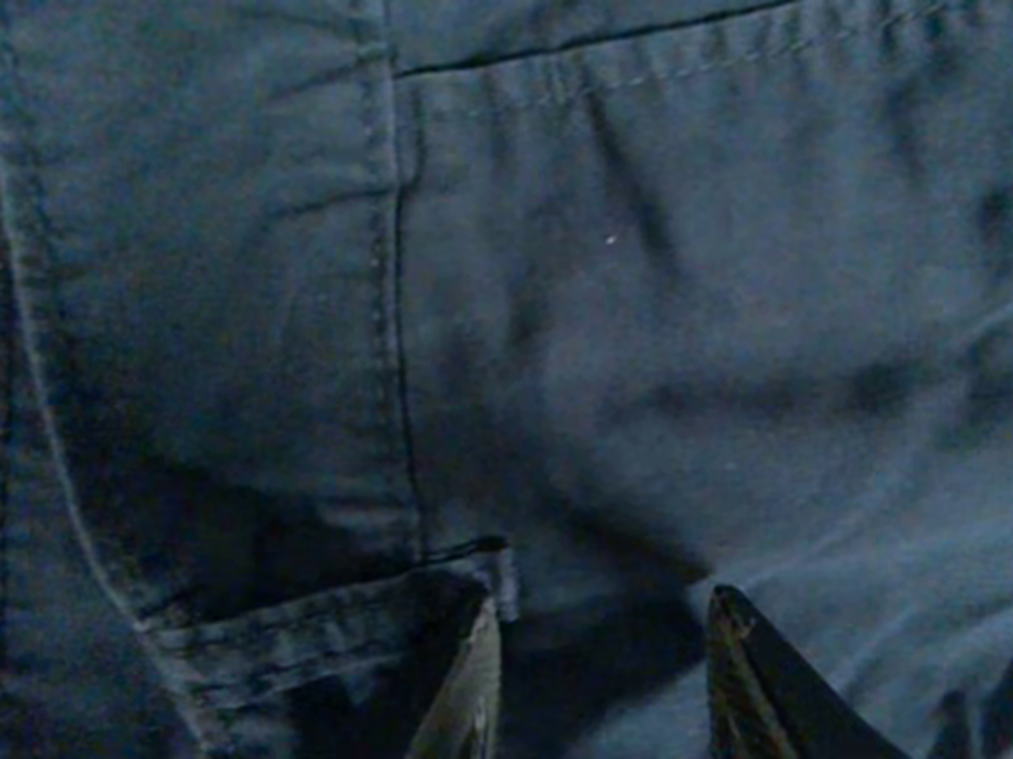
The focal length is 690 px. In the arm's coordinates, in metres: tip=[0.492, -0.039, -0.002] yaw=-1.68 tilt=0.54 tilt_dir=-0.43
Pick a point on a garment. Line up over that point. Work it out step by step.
Garment: pixel (566, 308)
Spot straight below the gripper: (595, 610)
Offset right in the image ≈ -0.005 m
Offset up in the image ≈ 0.044 m
Image right, in the arm's axes = (cos(yaw), sin(yaw)) = (cos(-1.68), sin(-1.68)) = (-0.109, -0.994)
Image up, in the arm's axes = (-sin(yaw), cos(yaw)) = (0.994, -0.109)
Move = offset right · image right + offset up · image up = -0.005 · (-0.109, -0.994) + 0.044 · (0.994, -0.109) = (0.044, 0.000) m
Target = tip + move = (0.492, -0.039) + (0.044, 0.000) = (0.536, -0.039) m
Length of the move = √(0.044² + 0.000²) = 0.044 m
Lined up already (within 0.02 m)? 0.044 ≥ 0.02, so no
